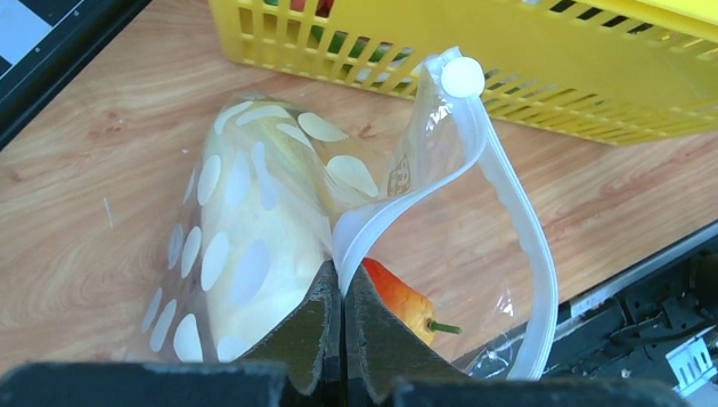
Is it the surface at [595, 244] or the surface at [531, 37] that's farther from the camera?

the surface at [595, 244]

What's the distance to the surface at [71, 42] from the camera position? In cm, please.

33 cm

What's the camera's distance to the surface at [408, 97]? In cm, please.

41 cm

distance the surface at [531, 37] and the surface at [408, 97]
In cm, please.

15 cm

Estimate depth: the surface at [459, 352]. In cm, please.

41 cm

